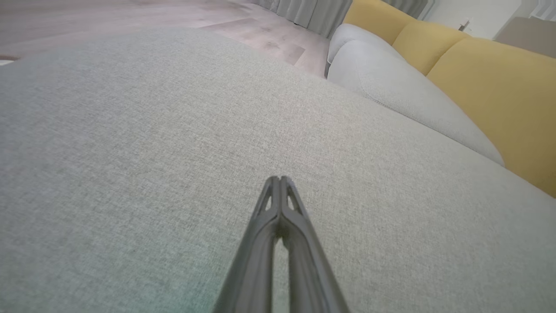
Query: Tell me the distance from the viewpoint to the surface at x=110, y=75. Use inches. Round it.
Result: Approximately 8 inches.
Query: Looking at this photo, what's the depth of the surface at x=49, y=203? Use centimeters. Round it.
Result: 11 centimeters or so.
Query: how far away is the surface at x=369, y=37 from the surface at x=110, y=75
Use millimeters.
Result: 2024 millimeters or so.
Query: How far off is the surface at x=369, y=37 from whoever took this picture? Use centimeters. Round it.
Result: Around 172 centimeters.
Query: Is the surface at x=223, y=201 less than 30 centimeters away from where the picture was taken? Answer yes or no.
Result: Yes
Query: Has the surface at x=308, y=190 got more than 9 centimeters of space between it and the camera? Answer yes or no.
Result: Yes
